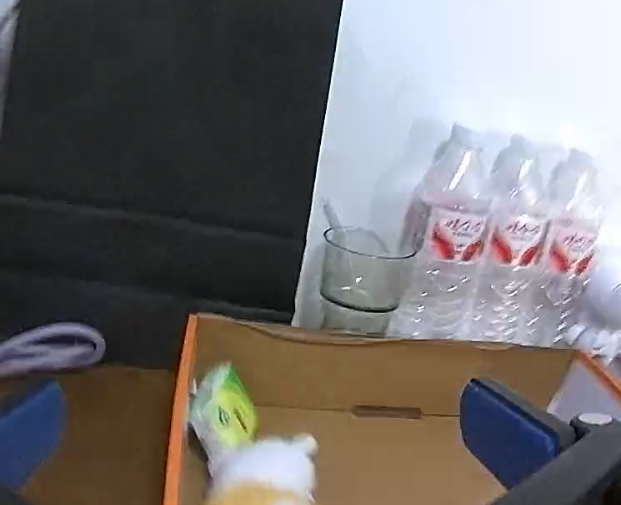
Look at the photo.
Between the yellow-and-white plush toy near [276, 494] and the wooden tabletop near [109, 473], what's the distance?
A. 2.9 inches
B. 5.1 inches
B.
what is distance between the spot at pixel [483, 110] and the green packet near [226, 406]
A. 15.1 inches
B. 6.9 inches
C. 33.1 inches
A.
At what distance from the camera does the lilac strap near [34, 348] appear?
A. 49.0 inches
B. 29.2 inches
C. 82.1 inches
D. 17.4 inches
D.
Distance of the black paper bag near [167, 139] relative to the cardboard box near [434, 381]?
A. 3.0 inches
B. 1.6 inches
C. 5.8 inches
D. 11.0 inches
D.
whether the wooden tabletop near [109, 473] is farther from the viewer than the spot at pixel [618, 128]
A. No
B. Yes
A.
How far is the lilac strap near [34, 348] away from the spot at pixel [543, 214]?
A. 73.8 inches
B. 18.2 inches
C. 36.6 inches
B.
